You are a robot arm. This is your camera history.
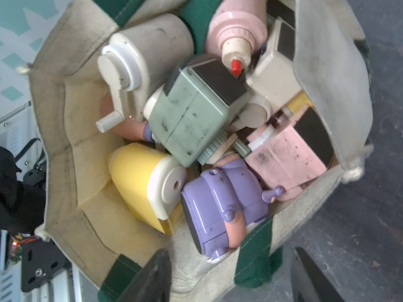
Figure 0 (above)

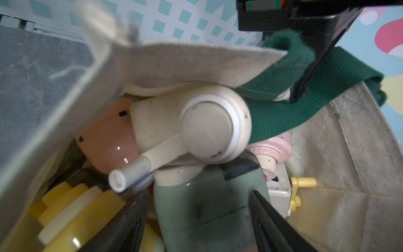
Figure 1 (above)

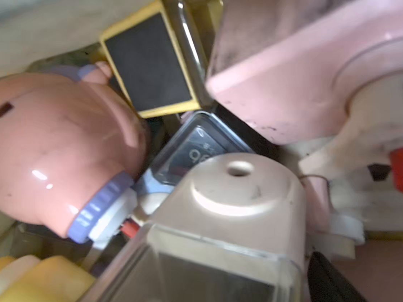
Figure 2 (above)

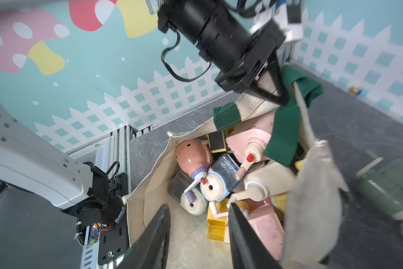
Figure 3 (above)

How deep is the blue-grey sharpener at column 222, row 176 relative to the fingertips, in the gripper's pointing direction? 154 millimetres
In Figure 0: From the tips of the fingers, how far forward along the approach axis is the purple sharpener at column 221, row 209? 89 millimetres
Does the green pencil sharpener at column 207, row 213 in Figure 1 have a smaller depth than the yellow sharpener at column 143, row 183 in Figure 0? yes
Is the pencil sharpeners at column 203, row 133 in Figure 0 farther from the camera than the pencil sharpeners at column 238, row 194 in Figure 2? yes
